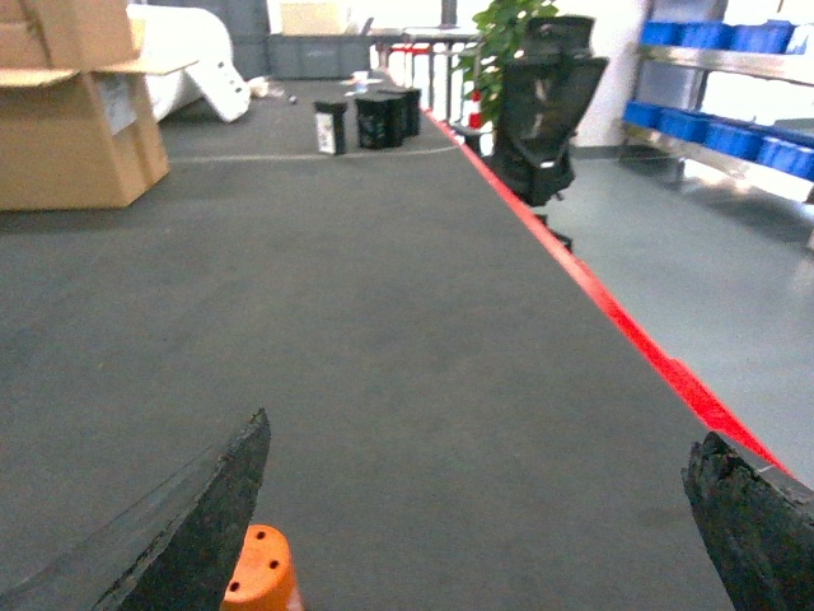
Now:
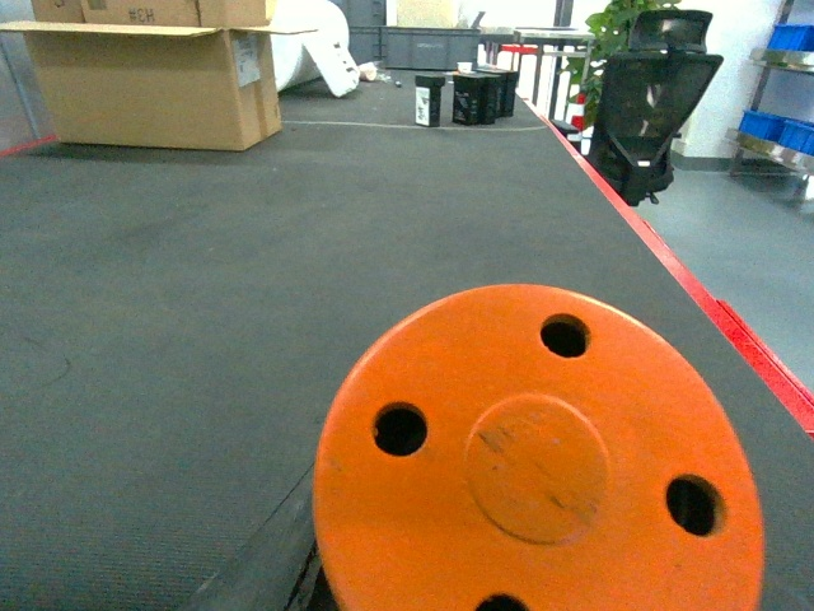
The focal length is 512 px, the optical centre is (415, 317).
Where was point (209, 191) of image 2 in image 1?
[89, 272]
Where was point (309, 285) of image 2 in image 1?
[233, 406]
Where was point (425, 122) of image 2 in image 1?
[330, 150]
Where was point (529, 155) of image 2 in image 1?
[447, 186]
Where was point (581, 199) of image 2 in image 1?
[511, 238]
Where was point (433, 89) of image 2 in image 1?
[335, 116]
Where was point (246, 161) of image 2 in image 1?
[130, 221]
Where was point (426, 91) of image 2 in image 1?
[328, 117]
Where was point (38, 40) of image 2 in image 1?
out of view
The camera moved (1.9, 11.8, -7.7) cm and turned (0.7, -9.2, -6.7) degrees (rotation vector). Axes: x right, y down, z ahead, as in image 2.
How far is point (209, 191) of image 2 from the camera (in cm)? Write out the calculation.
In image 1: (89, 272)
Lens distortion: small
Corrected for the turn = (89, 272) rotated by (-0.7, 9.2, 6.7) degrees = (201, 252)
Disparity in y = 252 − 191 = 61 px
Pixels from centre = 252 − 317 = -65 px
Depth = (focal length × move down − pixels from centre × move ahead) ÷ disparity = (512 × 11.8 − (-65) × (-7.7)) ÷ 61 = (6041.6 − 500.5) ÷ 61 = 5541.1 ÷ 61 = 90.8 cm
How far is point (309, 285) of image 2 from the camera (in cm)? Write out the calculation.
In image 1: (233, 406)
Lens distortion: small
Corrected for the turn = (233, 406) rotated by (-0.7, 9.2, 6.7) degrees = (312, 392)
Disparity in y = 392 − 285 = 107 px
Pixels from centre = 392 − 317 = 75 px
Depth = (focal length × move down − pixels from centre × move ahead) ÷ disparity = (512 × 11.8 − 75 × (-7.7)) ÷ 107 = (6041.6 − (-577.5)) ÷ 107 = 6619.1 ÷ 107 = 61.9 cm
